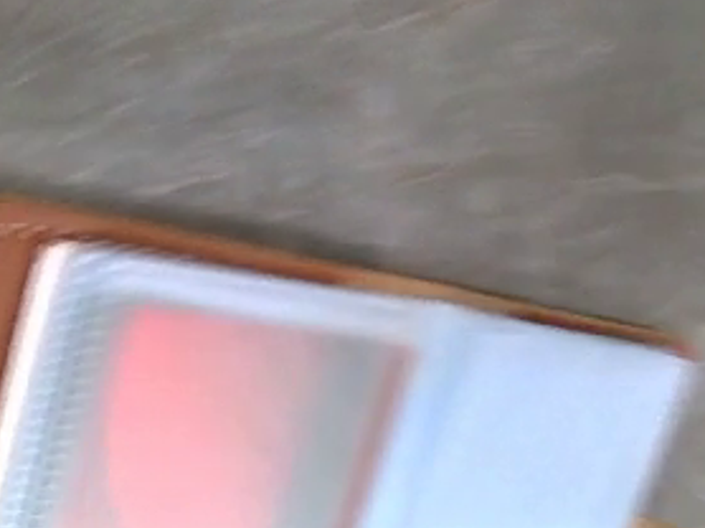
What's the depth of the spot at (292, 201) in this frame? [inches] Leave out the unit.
5.8

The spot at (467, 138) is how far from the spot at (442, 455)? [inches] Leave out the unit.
2.1

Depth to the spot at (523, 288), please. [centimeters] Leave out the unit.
18.6

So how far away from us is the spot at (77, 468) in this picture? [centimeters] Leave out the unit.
12.6

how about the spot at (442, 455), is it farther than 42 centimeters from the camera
No

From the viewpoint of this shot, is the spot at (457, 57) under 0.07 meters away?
No

